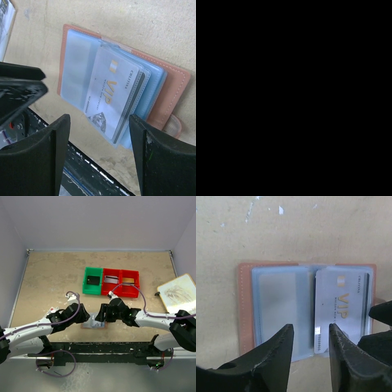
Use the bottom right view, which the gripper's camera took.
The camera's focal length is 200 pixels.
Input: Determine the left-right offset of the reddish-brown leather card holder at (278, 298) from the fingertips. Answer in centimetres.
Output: 3.4 left
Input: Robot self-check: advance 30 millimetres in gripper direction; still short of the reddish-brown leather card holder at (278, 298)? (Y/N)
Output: Y
